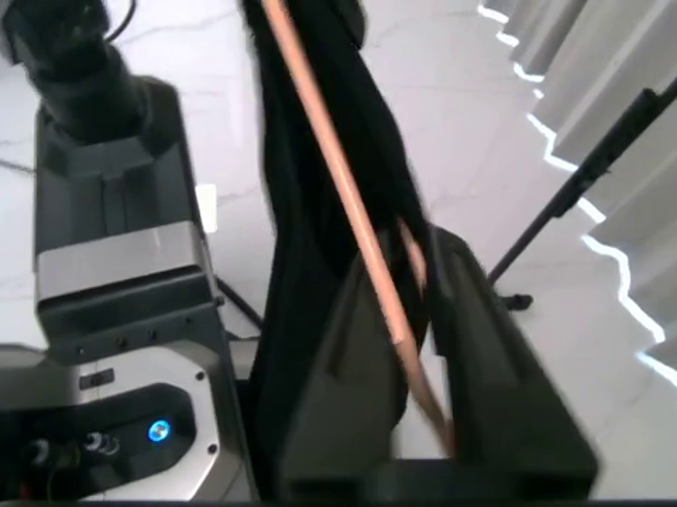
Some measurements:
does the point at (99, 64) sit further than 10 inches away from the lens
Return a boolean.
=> True
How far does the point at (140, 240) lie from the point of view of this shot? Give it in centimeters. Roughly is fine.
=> 44 centimeters
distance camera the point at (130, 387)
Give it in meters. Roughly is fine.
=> 0.40 meters
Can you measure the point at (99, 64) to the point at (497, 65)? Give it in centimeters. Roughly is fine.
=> 174 centimeters
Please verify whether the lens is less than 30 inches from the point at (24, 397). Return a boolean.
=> True
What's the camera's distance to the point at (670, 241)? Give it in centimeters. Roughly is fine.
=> 128 centimeters
